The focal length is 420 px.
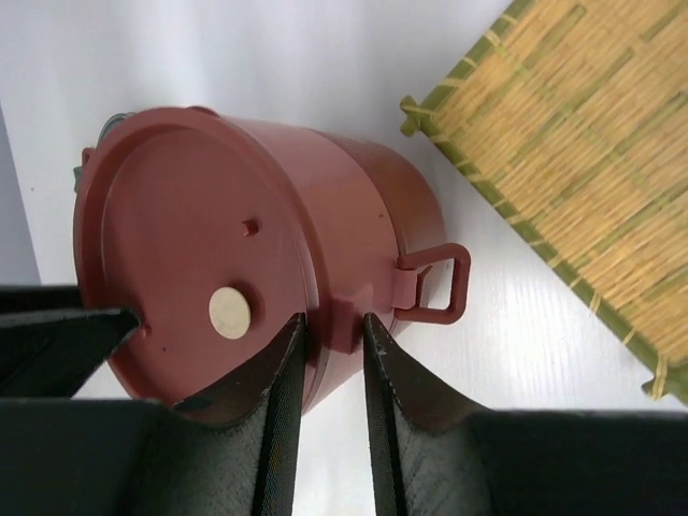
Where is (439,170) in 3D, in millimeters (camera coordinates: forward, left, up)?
(278, -63, 60)

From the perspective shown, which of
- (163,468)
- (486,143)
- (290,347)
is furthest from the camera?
(486,143)

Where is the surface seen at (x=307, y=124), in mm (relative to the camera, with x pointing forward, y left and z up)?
(322, 27, 105)

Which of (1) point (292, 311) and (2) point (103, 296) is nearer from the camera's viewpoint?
(1) point (292, 311)

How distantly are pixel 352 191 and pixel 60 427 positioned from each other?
0.471ft

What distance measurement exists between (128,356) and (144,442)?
199mm

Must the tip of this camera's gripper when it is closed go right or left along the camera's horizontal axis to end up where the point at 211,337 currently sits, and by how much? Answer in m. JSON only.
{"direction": "left", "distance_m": 0.053}

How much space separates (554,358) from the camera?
10.35 inches

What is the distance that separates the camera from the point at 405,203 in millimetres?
211

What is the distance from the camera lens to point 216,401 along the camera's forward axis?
0.075 meters

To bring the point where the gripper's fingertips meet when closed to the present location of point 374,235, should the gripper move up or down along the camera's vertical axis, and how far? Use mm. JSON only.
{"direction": "up", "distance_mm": 30}

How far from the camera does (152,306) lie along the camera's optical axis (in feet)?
0.653

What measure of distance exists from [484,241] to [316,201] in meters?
0.160

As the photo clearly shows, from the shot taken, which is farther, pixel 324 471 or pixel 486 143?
pixel 324 471

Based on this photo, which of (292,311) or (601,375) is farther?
(601,375)

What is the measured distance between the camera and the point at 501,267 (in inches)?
10.59

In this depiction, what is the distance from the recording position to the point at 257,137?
148 millimetres

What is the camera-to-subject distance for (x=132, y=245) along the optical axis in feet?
0.649

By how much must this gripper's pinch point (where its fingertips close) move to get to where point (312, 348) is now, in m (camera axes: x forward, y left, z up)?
(-0.007, 0.007, -0.009)

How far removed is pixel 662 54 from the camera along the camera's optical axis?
0.208 meters

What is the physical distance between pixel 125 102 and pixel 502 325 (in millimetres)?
413

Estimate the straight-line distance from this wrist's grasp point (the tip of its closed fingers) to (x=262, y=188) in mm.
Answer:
53

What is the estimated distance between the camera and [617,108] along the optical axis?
220 millimetres

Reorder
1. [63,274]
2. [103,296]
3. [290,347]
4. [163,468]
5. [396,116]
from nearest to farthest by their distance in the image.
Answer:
[163,468] → [290,347] → [103,296] → [396,116] → [63,274]

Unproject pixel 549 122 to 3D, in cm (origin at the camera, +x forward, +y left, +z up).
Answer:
(23.5, -11.6, 7.8)

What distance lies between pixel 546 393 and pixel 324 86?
0.262 meters

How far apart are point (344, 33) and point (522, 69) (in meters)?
0.127
